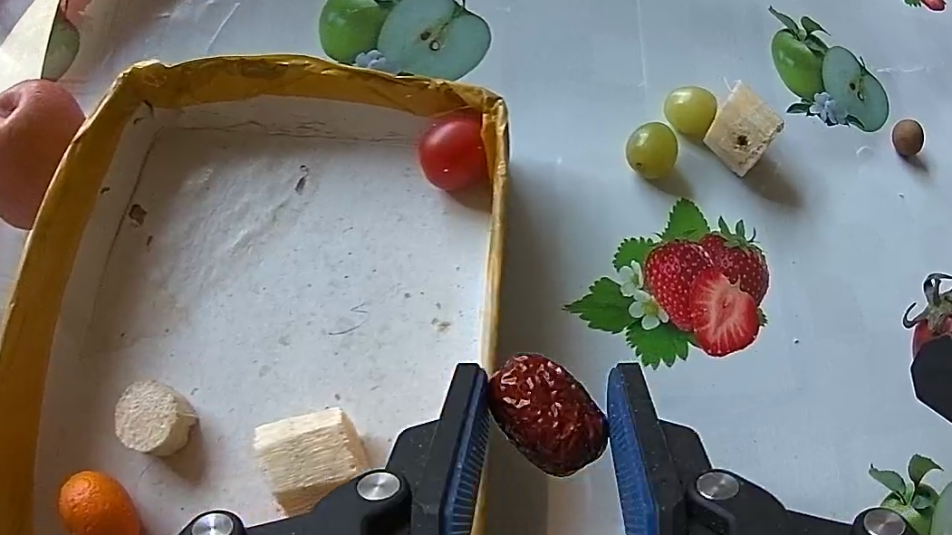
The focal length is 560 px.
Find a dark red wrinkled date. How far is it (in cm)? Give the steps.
Location: (549, 415)
Opposite edges: (500, 367), (593, 461)
Apparent size = √((593 − 500)² + (461 − 367)²) = 132 px
Real size ≈ 2.9 cm
Distance from the camera = focal length × real size / apparent size = 560 × 2.9 / 132 = 12.3 cm
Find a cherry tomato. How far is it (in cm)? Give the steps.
Location: (454, 152)
Opposite edges: (447, 113), (457, 193)
Apparent size = √((457 − 447)² + (193 − 113)²) = 81 px
Real size ≈ 3.3 cm
Distance from the camera = focal length × real size / apparent size = 560 × 3.3 / 81 = 22.8 cm
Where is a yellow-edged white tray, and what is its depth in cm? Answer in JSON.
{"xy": [497, 222], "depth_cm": 19.2}
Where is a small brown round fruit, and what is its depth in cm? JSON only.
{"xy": [907, 138], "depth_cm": 28.0}
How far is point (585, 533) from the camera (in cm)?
18.5
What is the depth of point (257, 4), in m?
0.261
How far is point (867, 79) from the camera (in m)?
0.309
